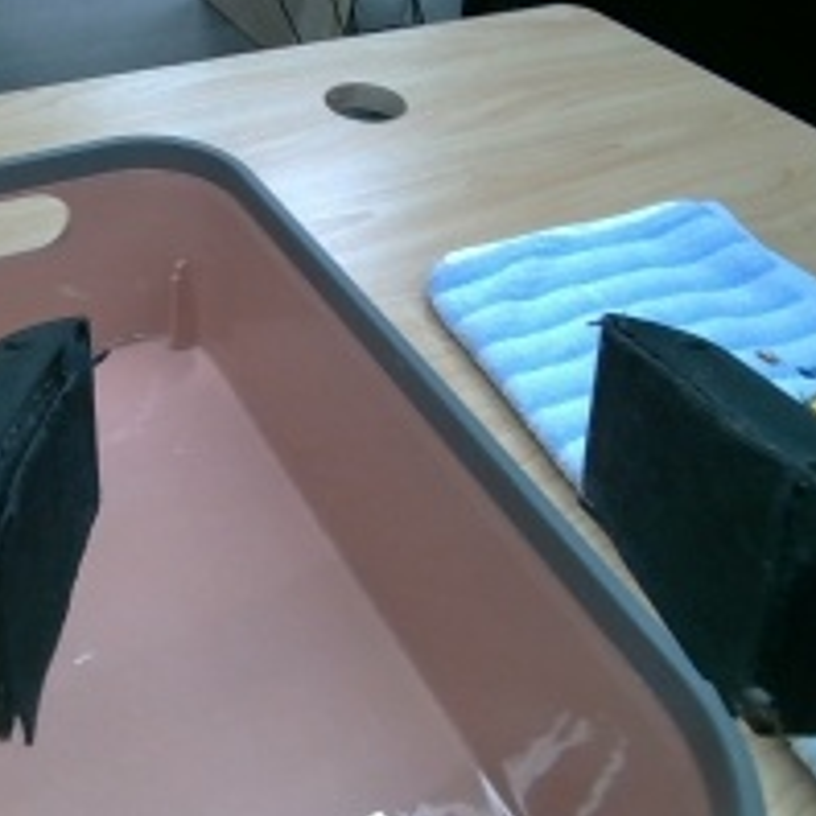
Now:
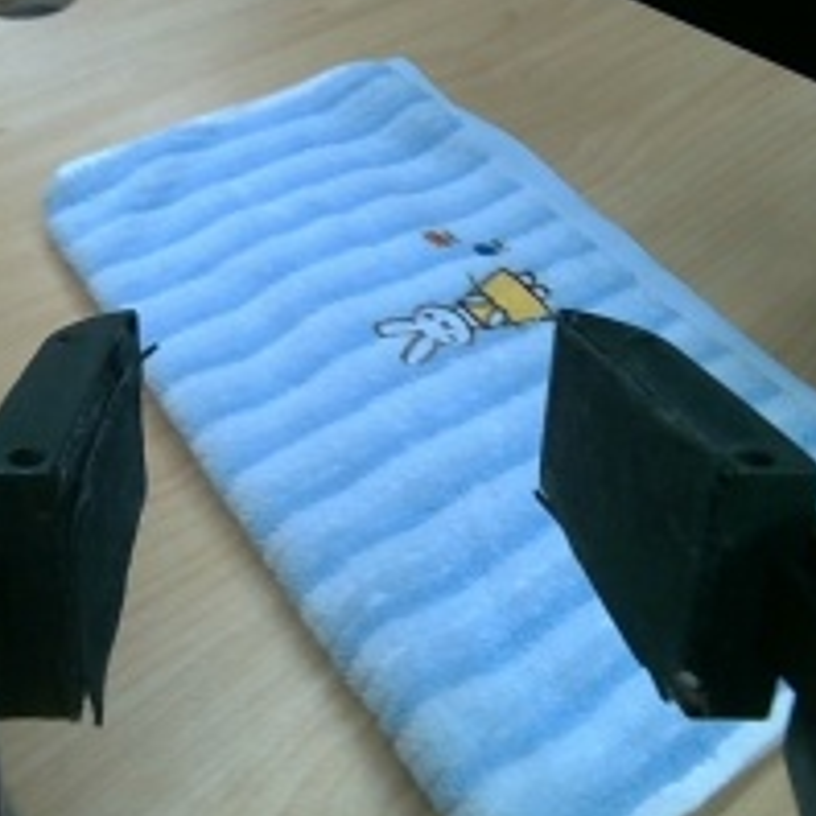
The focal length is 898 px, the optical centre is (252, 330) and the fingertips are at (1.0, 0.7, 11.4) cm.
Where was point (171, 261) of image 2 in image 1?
[545, 344]
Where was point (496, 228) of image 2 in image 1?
[815, 356]
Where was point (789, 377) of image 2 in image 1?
out of view
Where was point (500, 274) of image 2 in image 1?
out of view
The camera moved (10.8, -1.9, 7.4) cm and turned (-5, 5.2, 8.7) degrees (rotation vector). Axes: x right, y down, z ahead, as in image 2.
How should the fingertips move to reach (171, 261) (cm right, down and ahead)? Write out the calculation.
In image 1: (545, 344)
Lens distortion: small
Without the rotation = (545, 344) rotated by (5, -5.2, -8.7) degrees = (451, 229)
Shift in x = 451 − 171 = 280 px
Pixels from centre = 451 − 252 = 199 px
Depth = (focal length × move right − pixels from centre × move ahead) / shift = (898 × 10.8 − 199 × 7.4) / 280 = (9698.4 − 1472.6) / 280 = 8225.8 / 280 = 29.4 cm
Right of the camera = (x − centre x) × depth / focal length = (171 − 252) × 29.4 / 898 = -2.7 cm
Down from the camera = (y − centre y) × depth / focal length = (261 − 330) × 29.4 / 898 = -2.3 cm
Offset = (right, down, depth) − fingertips = (-2.7, -2.3, 29.4) − (1.0, 0.7, 11.4) = (-3.7, -3.0, 18.0) cm
Is that point where the fingertips would close? no
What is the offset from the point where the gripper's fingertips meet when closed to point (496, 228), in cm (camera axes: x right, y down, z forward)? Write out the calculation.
In image 1: (815, 356)
Lens distortion: small
Without the rotation = (815, 356) rotated by (5, -5.2, -8.7) degrees = (702, 203)
Shift in x = 702 − 496 = 206 px
Pixels from centre = 702 − 252 = 450 px
Depth = (focal length × move right − pixels from centre × move ahead) / shift = (898 × 10.8 − 450 × 7.4) / 206 = (9698.4 − 3330) / 206 = 6368.4 / 206 = 30.9 cm
Right of the camera = (x − centre x) × depth / focal length = (496 − 252) × 30.9 / 898 = 8.4 cm
Down from the camera = (y − centre y) × depth / focal length = (228 − 330) × 30.9 / 898 = -3.5 cm
Offset = (right, down, depth) − fingertips = (8.4, -3.5, 30.9) − (1.0, 0.7, 11.4) = (7.4, -4.2, 19.5) cm
Is that point where the fingertips would close? no
